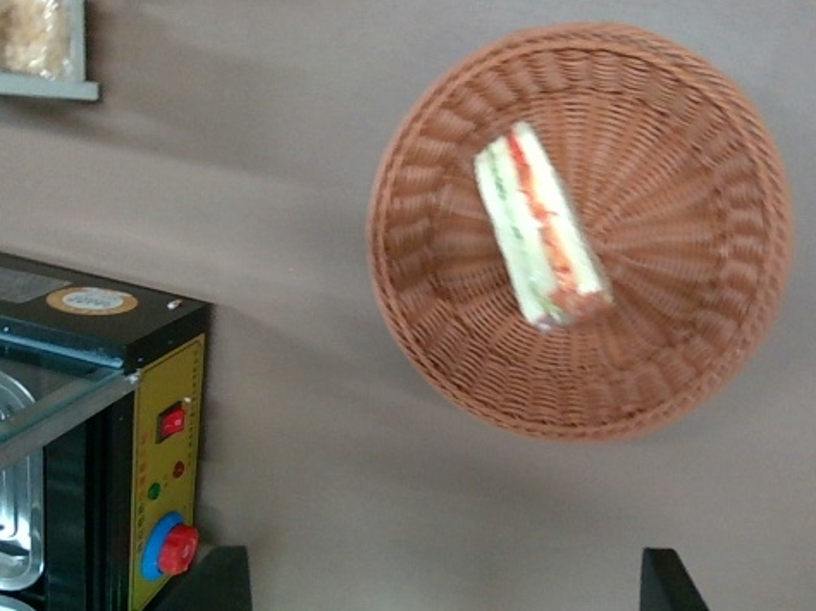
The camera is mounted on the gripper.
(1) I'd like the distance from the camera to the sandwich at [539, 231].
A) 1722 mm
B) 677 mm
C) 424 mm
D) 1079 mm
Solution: C)
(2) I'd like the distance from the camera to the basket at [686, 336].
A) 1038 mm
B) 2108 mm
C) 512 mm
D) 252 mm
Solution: C)
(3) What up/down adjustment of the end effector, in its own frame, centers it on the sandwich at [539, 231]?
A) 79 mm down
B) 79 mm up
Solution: B)
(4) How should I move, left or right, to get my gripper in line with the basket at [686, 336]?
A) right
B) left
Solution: A)
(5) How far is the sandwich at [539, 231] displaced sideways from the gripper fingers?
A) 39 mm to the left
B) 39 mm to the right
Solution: B)
